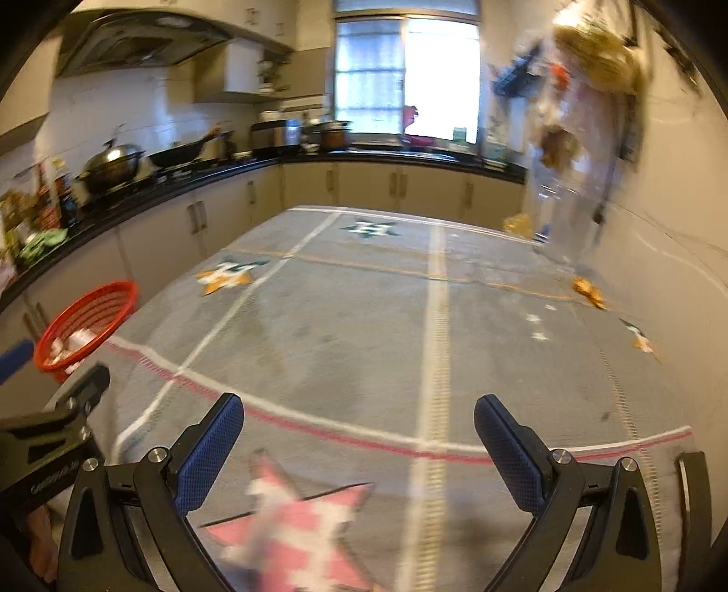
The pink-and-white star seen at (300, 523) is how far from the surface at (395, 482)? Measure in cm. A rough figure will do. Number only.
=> 6
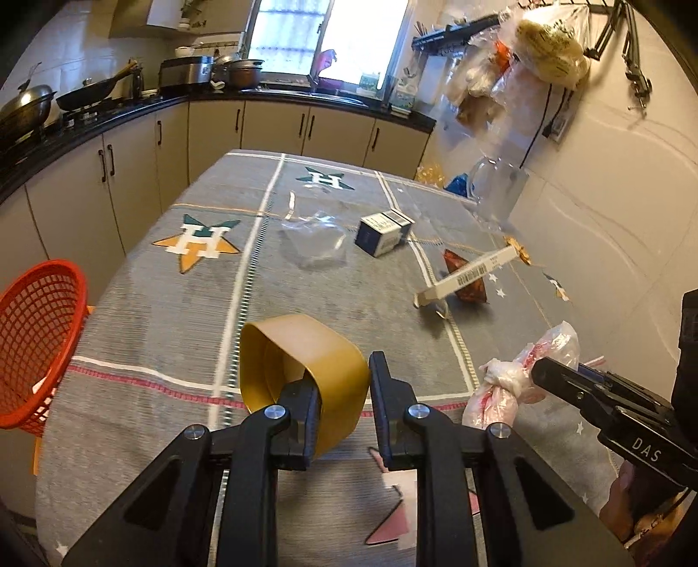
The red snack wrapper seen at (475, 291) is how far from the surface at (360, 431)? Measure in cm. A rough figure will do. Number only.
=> 21
